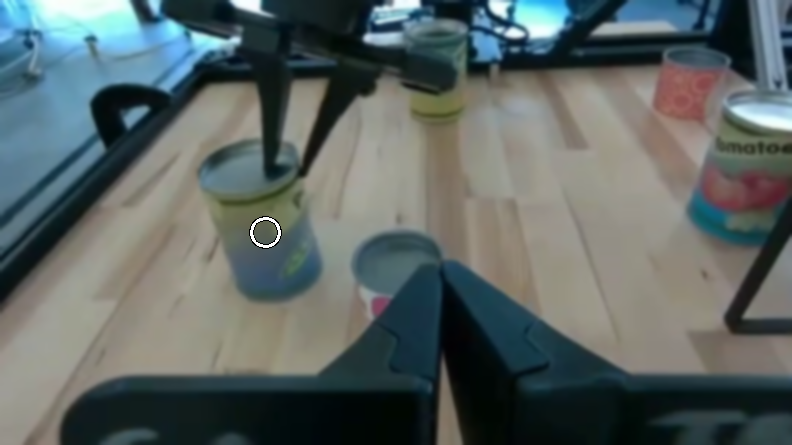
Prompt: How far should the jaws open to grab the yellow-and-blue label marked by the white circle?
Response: 2.3 inches

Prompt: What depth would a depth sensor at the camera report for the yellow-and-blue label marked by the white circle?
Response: 12.2 inches

